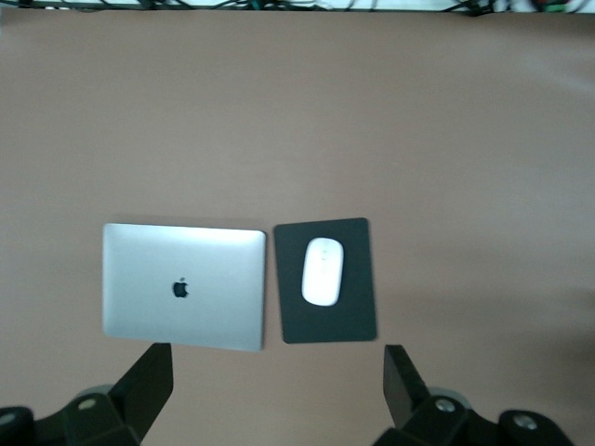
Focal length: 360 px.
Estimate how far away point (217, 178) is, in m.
0.631
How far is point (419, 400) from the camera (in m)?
0.113
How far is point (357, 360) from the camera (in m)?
0.609
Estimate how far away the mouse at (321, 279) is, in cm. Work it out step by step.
Actual span ≈ 11.1 cm
Endpoints: (318, 304), (326, 238)
Span in the image = √((326 − 318)² + (304 − 238)²) = 66 px
Distance from the camera = focal length × actual span ÷ span in the image = 360 × 11.1 ÷ 66 = 60.5 cm
